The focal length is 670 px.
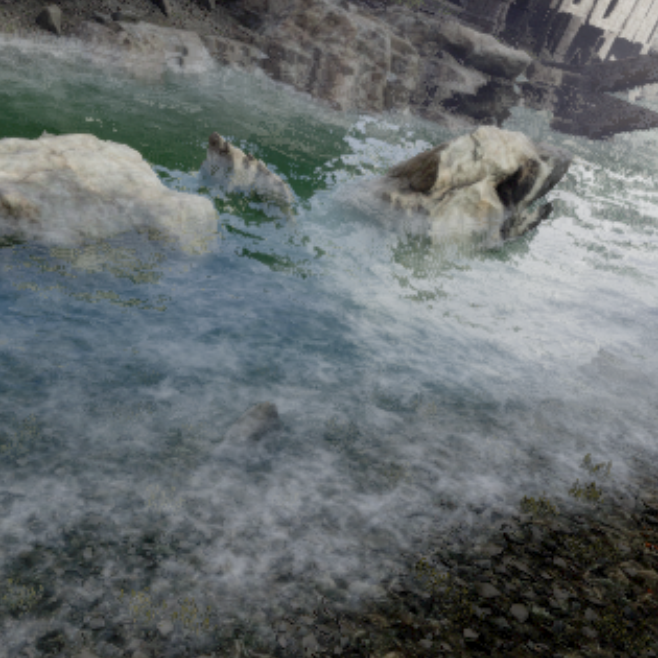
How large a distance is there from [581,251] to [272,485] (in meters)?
18.5

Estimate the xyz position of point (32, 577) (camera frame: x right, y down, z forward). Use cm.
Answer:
(-294, 247, 605)

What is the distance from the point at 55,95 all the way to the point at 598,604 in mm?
21597

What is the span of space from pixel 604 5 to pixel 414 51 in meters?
43.7

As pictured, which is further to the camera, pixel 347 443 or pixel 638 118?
pixel 638 118

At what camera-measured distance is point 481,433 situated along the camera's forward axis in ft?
35.9

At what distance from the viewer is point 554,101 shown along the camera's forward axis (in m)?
54.7

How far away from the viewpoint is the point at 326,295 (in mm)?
15900

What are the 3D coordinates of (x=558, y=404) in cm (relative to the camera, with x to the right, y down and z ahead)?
(401, 143, 1283)

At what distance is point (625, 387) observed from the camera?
14.0 metres

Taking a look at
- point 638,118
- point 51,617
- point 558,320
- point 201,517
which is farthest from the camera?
point 638,118

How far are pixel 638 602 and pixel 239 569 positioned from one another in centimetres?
427

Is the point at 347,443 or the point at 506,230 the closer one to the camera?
the point at 347,443

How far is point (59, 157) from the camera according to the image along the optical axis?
1396 cm

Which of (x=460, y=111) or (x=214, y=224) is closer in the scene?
(x=214, y=224)

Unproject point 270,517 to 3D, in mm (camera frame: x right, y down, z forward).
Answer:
(-719, 2250, 7763)

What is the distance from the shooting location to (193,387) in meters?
10.4

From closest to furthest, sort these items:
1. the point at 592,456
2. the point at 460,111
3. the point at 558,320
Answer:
1. the point at 592,456
2. the point at 558,320
3. the point at 460,111

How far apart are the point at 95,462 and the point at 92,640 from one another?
289cm

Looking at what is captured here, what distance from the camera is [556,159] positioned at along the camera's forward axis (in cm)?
2145

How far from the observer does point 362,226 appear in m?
19.0

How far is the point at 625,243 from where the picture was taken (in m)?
25.4

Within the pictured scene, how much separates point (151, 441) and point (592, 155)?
37.6 m
